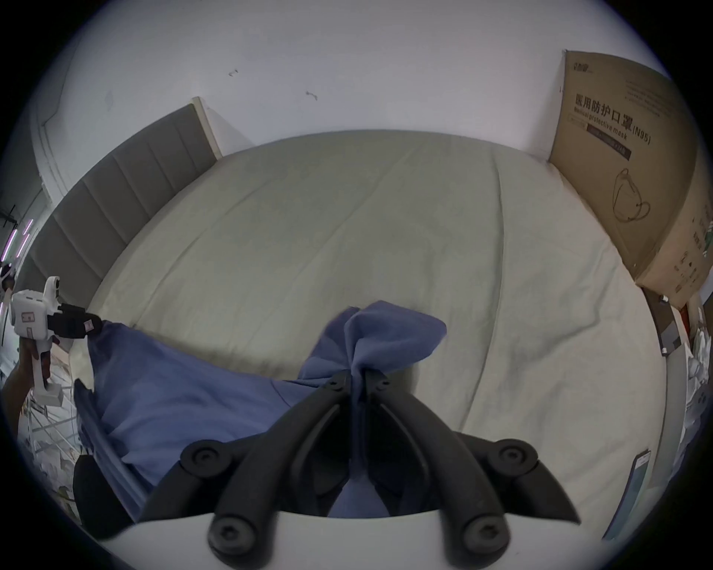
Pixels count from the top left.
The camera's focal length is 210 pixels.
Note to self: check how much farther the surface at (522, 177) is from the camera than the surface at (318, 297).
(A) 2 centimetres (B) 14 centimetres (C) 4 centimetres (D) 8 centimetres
B
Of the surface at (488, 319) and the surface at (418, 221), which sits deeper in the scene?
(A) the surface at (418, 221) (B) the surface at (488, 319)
A
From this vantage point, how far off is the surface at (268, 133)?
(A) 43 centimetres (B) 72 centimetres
B
